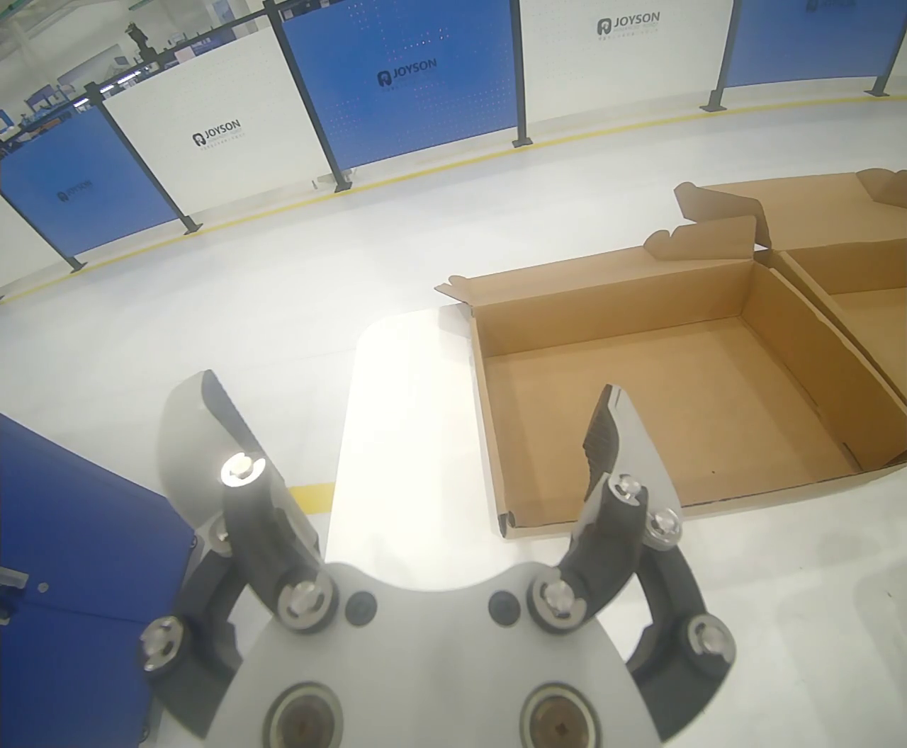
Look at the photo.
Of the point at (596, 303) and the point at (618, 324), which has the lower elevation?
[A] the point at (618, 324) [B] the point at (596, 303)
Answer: [A]
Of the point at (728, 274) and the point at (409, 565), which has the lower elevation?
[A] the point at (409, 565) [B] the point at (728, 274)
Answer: [A]
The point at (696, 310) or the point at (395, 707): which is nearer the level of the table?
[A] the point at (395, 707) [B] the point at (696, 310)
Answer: [B]
